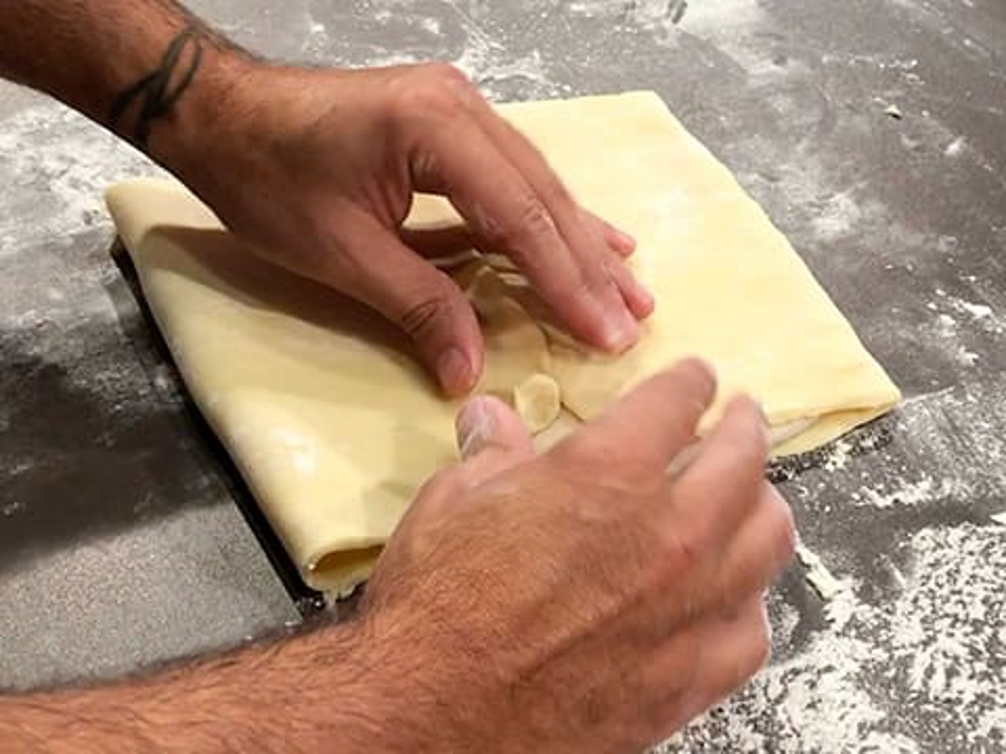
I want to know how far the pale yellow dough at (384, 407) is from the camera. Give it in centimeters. Roughly 81.2 centimetres
